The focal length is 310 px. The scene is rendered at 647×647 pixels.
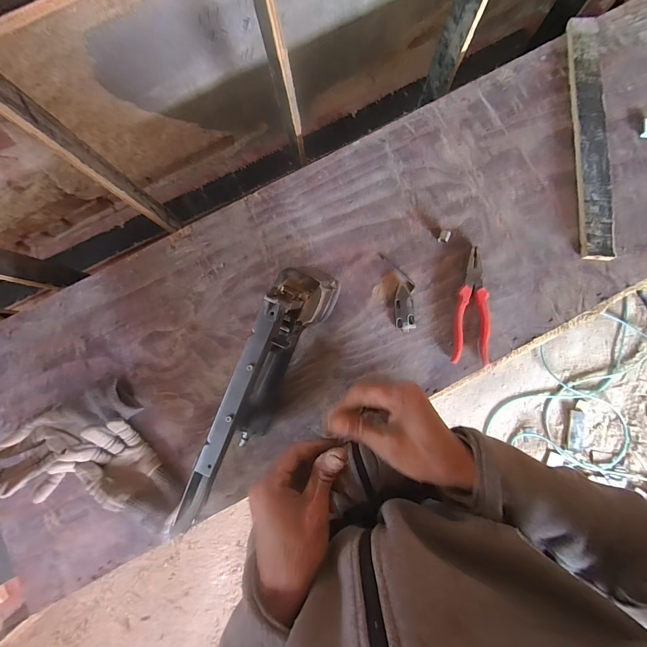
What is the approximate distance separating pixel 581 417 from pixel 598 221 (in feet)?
4.011

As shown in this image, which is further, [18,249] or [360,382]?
[18,249]

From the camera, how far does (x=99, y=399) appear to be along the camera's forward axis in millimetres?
479

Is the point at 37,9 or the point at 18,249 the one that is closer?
the point at 37,9

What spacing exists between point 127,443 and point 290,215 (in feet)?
1.471

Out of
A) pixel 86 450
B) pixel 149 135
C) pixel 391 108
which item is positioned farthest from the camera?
pixel 391 108

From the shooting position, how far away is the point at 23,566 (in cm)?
49.3

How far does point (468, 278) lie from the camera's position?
1.631 feet

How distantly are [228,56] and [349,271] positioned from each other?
0.491 metres

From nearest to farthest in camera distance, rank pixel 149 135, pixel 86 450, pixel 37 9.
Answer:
1. pixel 37 9
2. pixel 86 450
3. pixel 149 135

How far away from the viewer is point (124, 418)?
1.604 ft

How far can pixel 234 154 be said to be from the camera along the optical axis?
819 mm

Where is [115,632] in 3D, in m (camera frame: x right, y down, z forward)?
(-0.819, 1.220, 1.272)

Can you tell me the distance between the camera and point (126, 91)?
0.573 metres

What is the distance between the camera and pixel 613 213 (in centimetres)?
49.7

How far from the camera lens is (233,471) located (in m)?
0.504

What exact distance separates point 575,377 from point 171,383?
161.4 cm

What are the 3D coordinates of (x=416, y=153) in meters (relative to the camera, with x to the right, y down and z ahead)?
(0.163, -0.297, 0.534)

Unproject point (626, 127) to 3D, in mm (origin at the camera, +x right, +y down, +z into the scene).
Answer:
(524, -339, 519)

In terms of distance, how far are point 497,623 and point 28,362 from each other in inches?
27.15

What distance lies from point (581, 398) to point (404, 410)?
152.4cm

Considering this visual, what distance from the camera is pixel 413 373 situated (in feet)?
1.643

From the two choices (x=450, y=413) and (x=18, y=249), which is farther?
(x=450, y=413)
